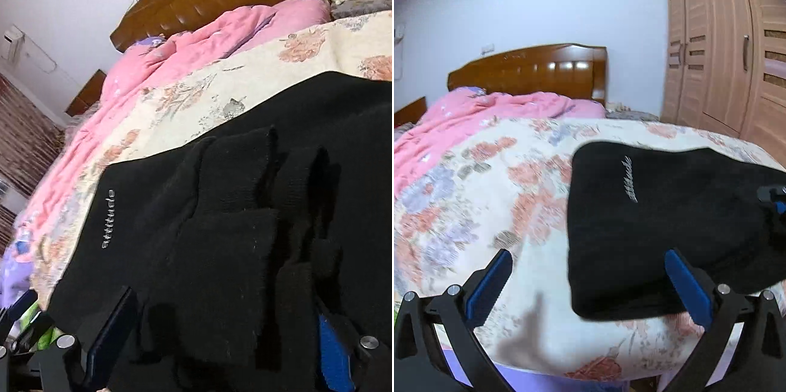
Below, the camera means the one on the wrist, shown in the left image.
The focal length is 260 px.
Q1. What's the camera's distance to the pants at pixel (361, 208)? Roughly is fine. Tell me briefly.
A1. The camera is 11cm from the pants at pixel (361, 208).

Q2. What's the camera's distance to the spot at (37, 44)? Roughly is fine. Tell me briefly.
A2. The camera is 249cm from the spot at (37, 44).

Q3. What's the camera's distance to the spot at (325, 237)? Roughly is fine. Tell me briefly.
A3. The camera is 12cm from the spot at (325, 237).

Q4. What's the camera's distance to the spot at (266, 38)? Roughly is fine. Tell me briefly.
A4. The camera is 80cm from the spot at (266, 38).

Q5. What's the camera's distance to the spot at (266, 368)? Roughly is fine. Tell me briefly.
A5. The camera is 8cm from the spot at (266, 368).

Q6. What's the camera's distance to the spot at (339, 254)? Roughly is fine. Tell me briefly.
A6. The camera is 11cm from the spot at (339, 254).

